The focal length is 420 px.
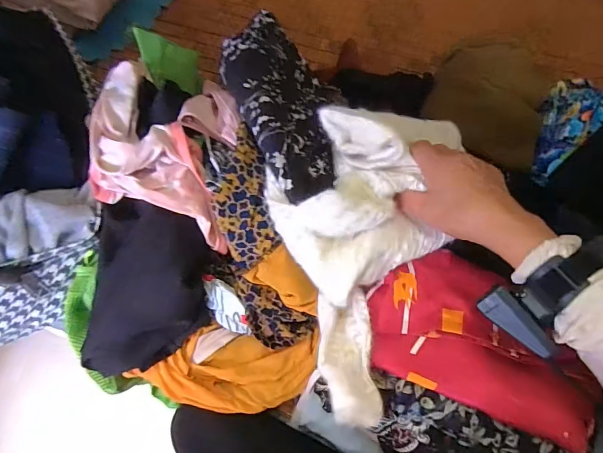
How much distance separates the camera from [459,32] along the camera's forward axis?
2.993ft

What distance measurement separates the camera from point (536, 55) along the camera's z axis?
85.4 cm

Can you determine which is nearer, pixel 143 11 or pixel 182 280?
pixel 182 280

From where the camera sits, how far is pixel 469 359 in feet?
1.34

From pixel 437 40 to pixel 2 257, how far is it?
2.900 ft

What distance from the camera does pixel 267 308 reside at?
452 mm

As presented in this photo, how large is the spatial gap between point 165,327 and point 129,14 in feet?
2.69

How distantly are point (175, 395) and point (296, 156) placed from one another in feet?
1.00

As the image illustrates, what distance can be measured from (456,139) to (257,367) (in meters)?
0.37

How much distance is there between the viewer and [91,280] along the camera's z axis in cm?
48.6

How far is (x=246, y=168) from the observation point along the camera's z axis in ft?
1.45

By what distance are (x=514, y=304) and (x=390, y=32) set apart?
28.72 inches

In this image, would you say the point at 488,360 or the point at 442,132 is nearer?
the point at 488,360

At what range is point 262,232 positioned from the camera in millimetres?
439

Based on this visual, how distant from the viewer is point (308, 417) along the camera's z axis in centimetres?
51.6

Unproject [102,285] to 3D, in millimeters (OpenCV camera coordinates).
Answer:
(-225, 67, 476)

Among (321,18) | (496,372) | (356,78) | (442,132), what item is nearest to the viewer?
(496,372)

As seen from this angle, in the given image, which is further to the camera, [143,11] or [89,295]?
[143,11]

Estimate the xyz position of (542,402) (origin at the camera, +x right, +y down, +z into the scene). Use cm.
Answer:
(23.0, 16.8, 40.1)

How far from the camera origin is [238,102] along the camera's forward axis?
48.8 cm

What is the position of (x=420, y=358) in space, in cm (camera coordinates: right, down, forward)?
(11.6, 12.9, 41.2)

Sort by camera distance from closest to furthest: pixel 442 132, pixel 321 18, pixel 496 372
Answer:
1. pixel 496 372
2. pixel 442 132
3. pixel 321 18

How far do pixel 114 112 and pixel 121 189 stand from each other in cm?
11.1
